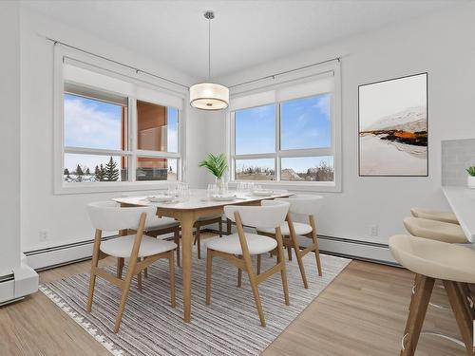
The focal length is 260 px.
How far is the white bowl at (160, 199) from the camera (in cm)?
216.4
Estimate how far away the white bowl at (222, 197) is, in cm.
231.3
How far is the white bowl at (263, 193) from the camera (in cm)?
280.3
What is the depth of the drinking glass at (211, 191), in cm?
270.1
